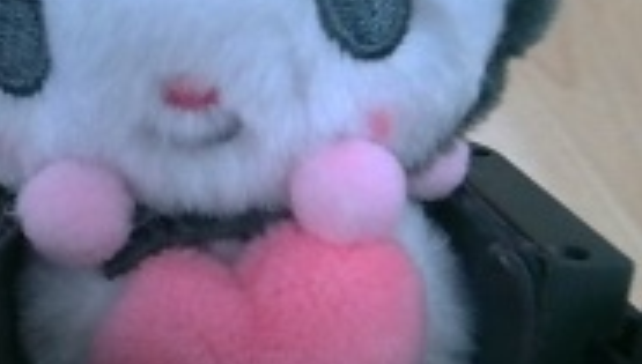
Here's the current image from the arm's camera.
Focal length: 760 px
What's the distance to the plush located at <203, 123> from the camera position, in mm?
Around 71 millimetres.
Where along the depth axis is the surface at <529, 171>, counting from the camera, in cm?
26.0 centimetres.
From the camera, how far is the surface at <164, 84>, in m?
About 0.069 metres.
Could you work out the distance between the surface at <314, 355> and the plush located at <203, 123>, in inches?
Somewhere around 0.9 inches.
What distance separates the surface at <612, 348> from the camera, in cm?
Somewhere near 8.0 centimetres.
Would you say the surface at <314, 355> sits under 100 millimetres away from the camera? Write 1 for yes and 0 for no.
1
